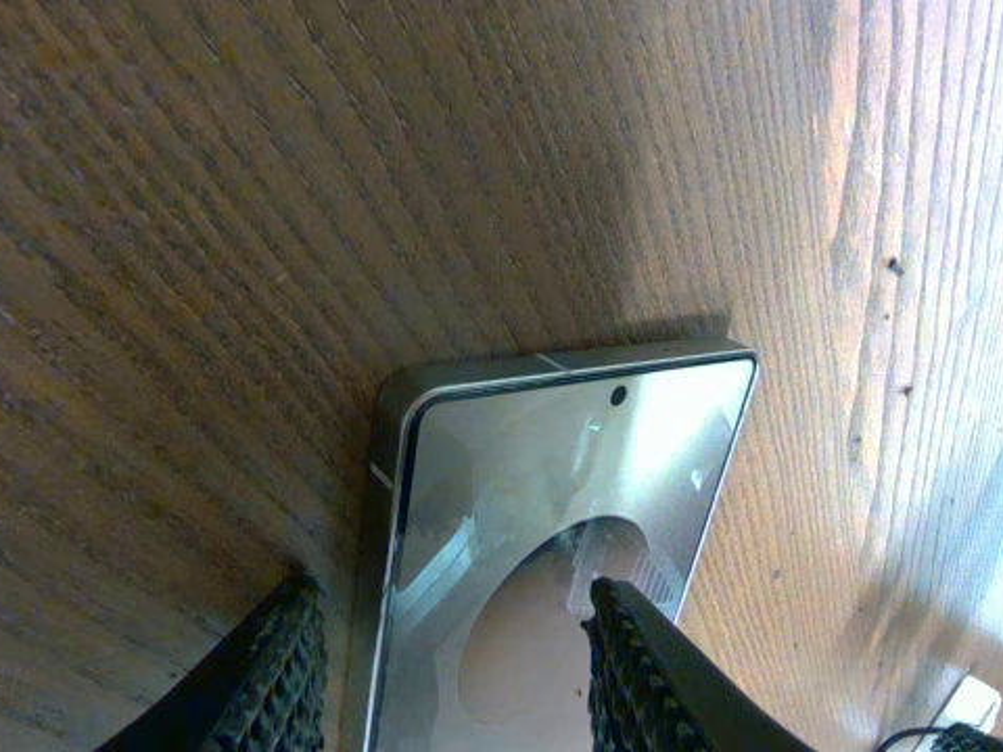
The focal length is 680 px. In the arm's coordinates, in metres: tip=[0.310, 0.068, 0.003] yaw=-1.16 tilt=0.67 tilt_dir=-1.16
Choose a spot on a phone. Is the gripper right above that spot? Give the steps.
Phone: pixel (550, 458)
Where the gripper would land: (435, 584)
Error right in the picture ≈ 0.021 m
Error up in the picture ≈ 0.015 m
Picture right, in the arm's axes = (cos(yaw), sin(yaw)) = (cos(-1.16), sin(-1.16)) = (0.399, -0.917)
Picture up, in the arm's axes = (-sin(yaw), cos(yaw)) = (0.917, 0.399)
Move = error right * picture right + error up * picture up = 0.021 * (0.399, -0.917) + 0.015 * (0.917, 0.399) = (0.022, -0.013) m
Goal = tip + move = (0.310, 0.068) + (0.022, -0.013) = (0.332, 0.055) m
Distance to move = sqrt(0.022^2 + (-0.013)^2) = 0.026 m
Lined up (within 0.02 m)? 0.026 >= 0.02, so no
